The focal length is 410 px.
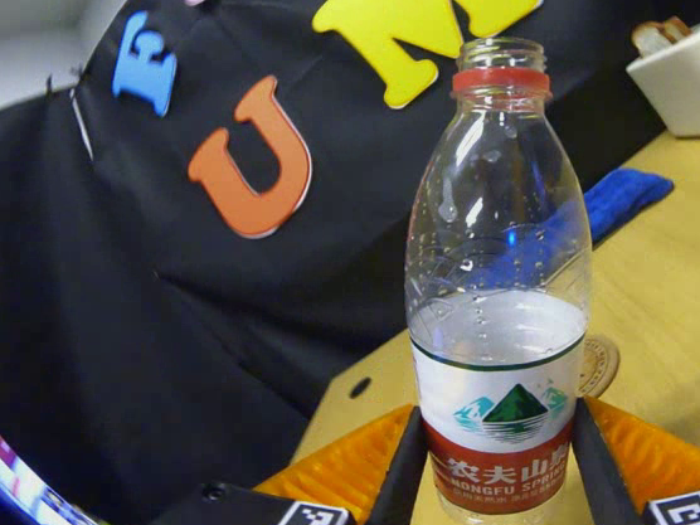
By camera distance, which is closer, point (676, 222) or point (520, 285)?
point (520, 285)

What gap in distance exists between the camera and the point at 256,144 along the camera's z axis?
2.435 feet

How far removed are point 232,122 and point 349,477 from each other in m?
0.788

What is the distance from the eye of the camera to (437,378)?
0.113 m

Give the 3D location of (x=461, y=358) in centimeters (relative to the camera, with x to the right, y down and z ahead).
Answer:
(2.9, 3.0, 10.4)

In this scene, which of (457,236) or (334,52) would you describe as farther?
(334,52)

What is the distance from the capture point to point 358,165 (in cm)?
66.5

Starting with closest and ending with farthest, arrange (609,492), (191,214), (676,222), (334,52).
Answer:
(609,492)
(676,222)
(334,52)
(191,214)

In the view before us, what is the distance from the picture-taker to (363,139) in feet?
2.123

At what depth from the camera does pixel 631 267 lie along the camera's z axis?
319 millimetres

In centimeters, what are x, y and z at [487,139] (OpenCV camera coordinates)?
(3.5, -3.7, 9.7)

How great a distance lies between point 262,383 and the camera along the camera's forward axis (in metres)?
0.867

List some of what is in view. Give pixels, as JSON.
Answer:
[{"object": "water bottle", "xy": [499, 282]}]

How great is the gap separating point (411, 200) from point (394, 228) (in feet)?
0.203

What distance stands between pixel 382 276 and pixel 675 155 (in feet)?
1.783

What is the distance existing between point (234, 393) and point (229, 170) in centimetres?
51.7

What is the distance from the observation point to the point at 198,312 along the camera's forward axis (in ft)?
2.875

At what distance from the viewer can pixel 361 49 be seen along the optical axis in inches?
23.30
